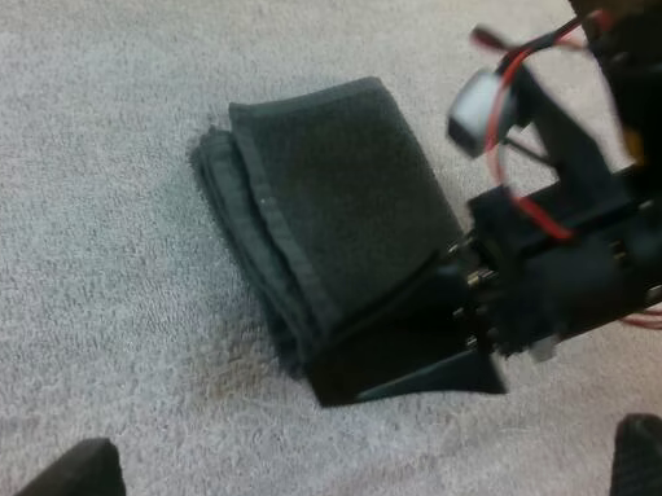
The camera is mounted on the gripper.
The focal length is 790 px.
does the spot at pixel 65,70 exceed 30 centimetres in distance from the camera
Format: JSON
Answer: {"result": true}
How far does the camera sit from the spot at pixel 446,400? Give it in centimeters. Format: JSON
Answer: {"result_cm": 40.6}
Estimate the real-world distance between the folded towel at pixel 325,215 and the spot at pixel 340,187. Give it in centimeters. Format: JSON
Answer: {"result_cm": 2.2}
Which one is more distant from the lens: the spot at pixel 16,100 or the folded towel at pixel 325,215? Format: JSON
Answer: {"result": "folded towel at pixel 325,215"}
Estimate depth: the spot at pixel 176,42. Give it in centimeters. Format: JSON
Answer: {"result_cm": 41.2}
Please tell me whether the spot at pixel 52,84 or the spot at pixel 626,251 is farther from the camera. Format: JSON
Answer: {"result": "spot at pixel 52,84"}
camera to the spot at pixel 340,187 distance pls
Give it in centimeters. Format: JSON
Answer: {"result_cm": 42.5}
